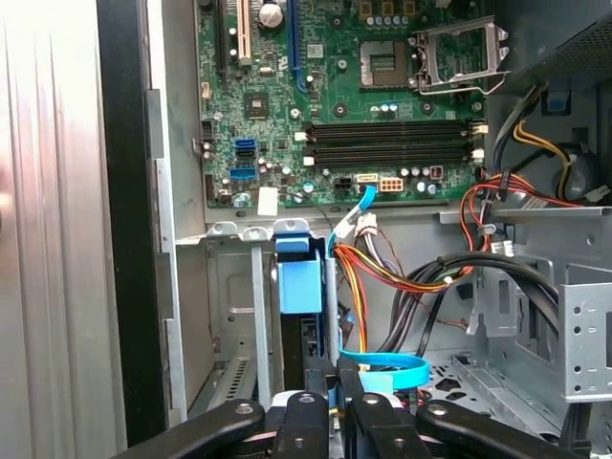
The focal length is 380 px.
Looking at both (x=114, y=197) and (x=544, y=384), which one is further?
(x=544, y=384)

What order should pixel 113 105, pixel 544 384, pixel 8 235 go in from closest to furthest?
pixel 113 105, pixel 544 384, pixel 8 235

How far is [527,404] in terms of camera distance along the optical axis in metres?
0.273

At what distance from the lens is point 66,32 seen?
34.6 cm

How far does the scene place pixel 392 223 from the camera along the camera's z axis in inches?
13.82

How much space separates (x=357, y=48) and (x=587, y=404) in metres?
0.307

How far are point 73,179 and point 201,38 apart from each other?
0.176 m

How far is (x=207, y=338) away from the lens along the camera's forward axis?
0.329 m

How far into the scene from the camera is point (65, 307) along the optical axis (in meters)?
0.357

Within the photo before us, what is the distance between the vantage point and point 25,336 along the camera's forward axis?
35.6 cm

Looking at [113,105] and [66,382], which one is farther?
[66,382]

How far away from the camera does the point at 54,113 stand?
0.350m

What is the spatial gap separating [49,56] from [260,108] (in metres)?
0.207

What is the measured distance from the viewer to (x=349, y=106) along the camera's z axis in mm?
333

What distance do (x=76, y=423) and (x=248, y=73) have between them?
367 mm

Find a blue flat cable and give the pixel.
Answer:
[382, 364]

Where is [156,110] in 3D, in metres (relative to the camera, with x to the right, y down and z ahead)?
(-0.071, -0.059, 0.179)

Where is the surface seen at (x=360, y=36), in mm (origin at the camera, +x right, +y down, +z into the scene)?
(49, -174, 330)
